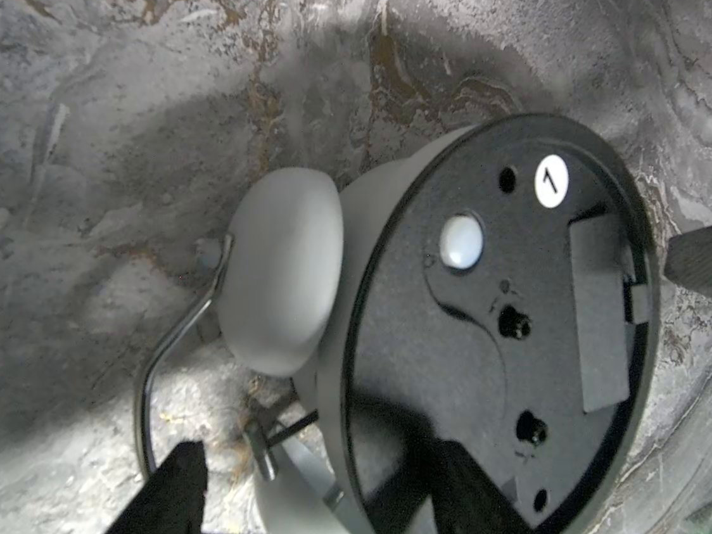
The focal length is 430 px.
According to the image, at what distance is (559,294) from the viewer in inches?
4.81

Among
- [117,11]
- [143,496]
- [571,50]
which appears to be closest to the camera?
[143,496]

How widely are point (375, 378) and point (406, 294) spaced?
1.8 cm

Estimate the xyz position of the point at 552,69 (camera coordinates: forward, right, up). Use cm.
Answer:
(18.8, 8.5, 8.1)

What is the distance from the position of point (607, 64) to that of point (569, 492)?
7.00 inches

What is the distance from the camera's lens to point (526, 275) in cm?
11.4

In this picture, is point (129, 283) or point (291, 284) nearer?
point (291, 284)

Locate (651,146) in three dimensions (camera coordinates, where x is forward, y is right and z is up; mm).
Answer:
(235, 155, 61)

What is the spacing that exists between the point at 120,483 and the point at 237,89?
0.361 ft

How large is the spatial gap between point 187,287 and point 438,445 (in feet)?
0.251

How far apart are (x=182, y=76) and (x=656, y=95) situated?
0.791 feet

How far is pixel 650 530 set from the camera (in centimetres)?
28.3

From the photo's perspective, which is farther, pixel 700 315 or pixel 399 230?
pixel 700 315

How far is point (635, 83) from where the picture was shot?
221 millimetres

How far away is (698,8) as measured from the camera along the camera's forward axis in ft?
0.797

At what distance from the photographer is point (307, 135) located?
0.435ft

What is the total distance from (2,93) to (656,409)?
1.094 feet

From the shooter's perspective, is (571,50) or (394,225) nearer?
(394,225)

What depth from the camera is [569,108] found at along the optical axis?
0.645 feet

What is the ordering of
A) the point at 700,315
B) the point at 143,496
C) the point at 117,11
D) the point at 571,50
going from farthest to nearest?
the point at 700,315 → the point at 571,50 → the point at 117,11 → the point at 143,496

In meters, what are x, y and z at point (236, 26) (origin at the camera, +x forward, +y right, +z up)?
(0.116, -0.035, 0.066)

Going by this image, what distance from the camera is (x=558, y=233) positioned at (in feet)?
0.392

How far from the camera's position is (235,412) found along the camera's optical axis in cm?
13.4
